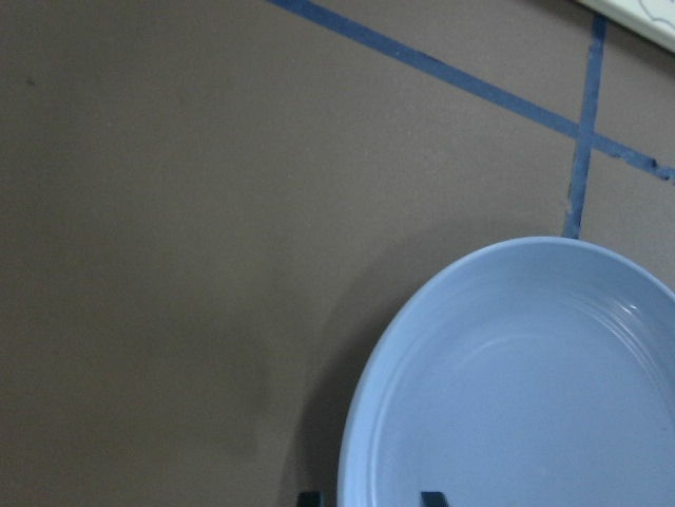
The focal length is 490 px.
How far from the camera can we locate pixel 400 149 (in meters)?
0.232

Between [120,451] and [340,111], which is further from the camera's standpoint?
[340,111]

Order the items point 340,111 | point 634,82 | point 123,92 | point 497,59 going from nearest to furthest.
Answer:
point 123,92
point 340,111
point 497,59
point 634,82

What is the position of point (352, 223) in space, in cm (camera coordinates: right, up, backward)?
(0.7, 1.5, -21.8)

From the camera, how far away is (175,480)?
0.596 feet

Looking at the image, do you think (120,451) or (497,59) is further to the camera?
(497,59)

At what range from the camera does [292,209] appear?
0.212 metres

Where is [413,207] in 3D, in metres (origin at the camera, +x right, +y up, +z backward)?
(0.035, 0.023, -0.228)

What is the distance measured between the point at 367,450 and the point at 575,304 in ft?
0.404

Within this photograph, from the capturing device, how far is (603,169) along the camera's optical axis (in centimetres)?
26.4

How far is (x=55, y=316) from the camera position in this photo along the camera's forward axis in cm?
18.0

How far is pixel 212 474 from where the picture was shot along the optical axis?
18.5 cm

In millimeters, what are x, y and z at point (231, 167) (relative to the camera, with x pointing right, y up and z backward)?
(-45, 38, -208)

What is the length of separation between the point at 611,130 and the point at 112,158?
0.836 feet

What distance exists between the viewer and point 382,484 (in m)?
0.196

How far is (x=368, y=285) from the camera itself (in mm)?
215

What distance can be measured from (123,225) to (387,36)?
6.00 inches

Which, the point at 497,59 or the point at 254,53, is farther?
the point at 497,59

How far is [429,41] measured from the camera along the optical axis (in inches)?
9.74

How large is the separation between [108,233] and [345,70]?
128mm

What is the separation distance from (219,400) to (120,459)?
0.040 meters

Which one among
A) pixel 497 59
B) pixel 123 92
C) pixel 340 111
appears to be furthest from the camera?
pixel 497 59

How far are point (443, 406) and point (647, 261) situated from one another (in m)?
0.144
